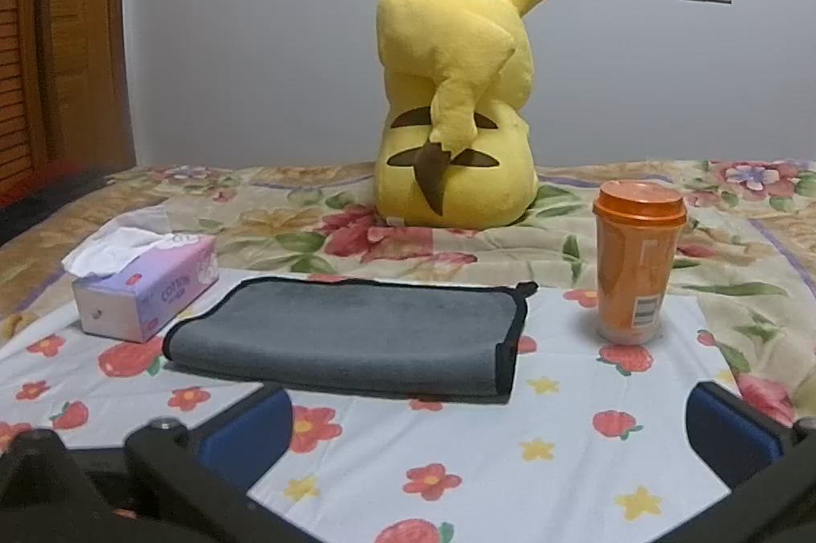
(1) Vertical direction only, in the image: which way is the grey towel seen at 348,336 from the yellow plush toy, up or down?
Solution: Down.
(2) In terms of the image's left and right, which way does the yellow plush toy go to reach the orange cup?
Solution: Right.
(3) which direction in depth does the tissue box seen at 133,303 travel to get to the yellow plush toy: farther from the camera or closer to it?
Solution: Farther.
(4) right or left: where does the orange cup have to go to get to the grey towel seen at 348,336?
Solution: Left.
(5) With the gripper camera view in mind, would the orange cup be wider than 100 millimeters? Write 1 for yes and 0 for no.
Solution: 0
(6) Toward the tissue box seen at 133,303, how far does the grey towel seen at 348,336 need to go in each camera direction: left/right, up/down, forward/back? Measure in mm.
Solution: Left 205 millimeters; up 25 millimeters; back 27 millimeters.
